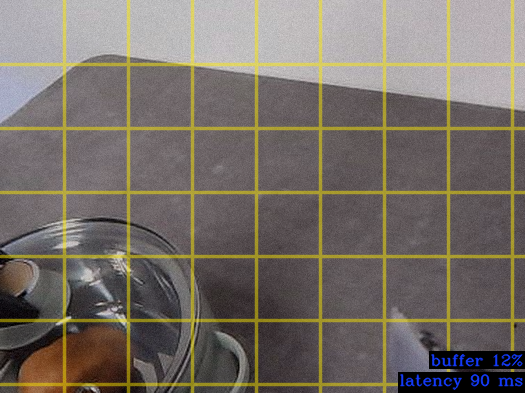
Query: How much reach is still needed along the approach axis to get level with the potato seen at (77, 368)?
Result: 286 millimeters
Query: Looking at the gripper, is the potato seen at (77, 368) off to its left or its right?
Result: Left
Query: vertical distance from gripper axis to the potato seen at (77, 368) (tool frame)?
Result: Down 204 millimeters
